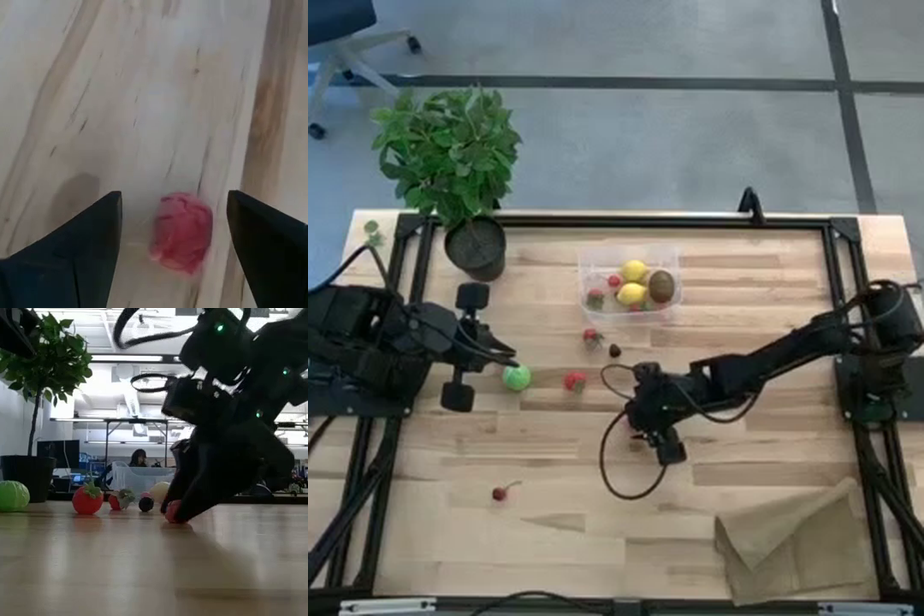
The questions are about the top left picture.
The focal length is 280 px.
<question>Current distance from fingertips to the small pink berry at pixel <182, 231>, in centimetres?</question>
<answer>1.9 centimetres</answer>
